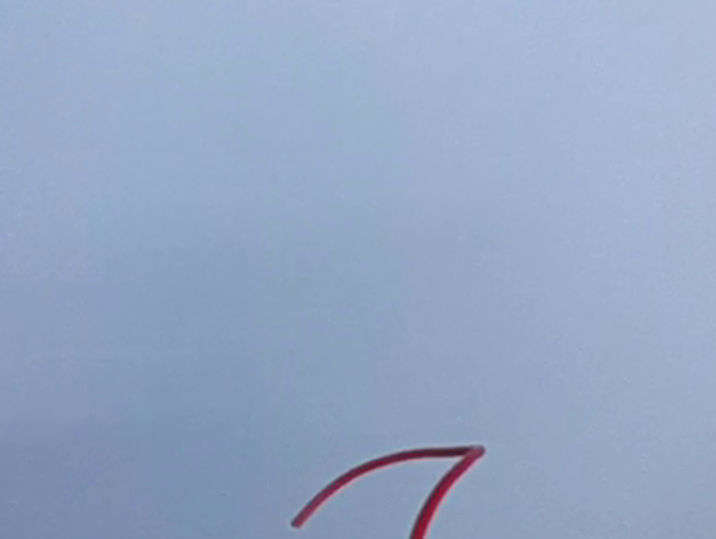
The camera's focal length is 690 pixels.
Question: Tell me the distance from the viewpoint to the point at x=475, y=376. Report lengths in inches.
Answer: 18.4 inches

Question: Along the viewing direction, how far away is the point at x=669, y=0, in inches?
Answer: 17.1 inches

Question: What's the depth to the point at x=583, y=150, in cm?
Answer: 44.6 centimetres

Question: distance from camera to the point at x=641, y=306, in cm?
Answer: 49.2 centimetres

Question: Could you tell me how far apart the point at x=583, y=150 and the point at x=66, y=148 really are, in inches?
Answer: 13.0 inches

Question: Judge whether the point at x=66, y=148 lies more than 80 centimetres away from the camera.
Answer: No

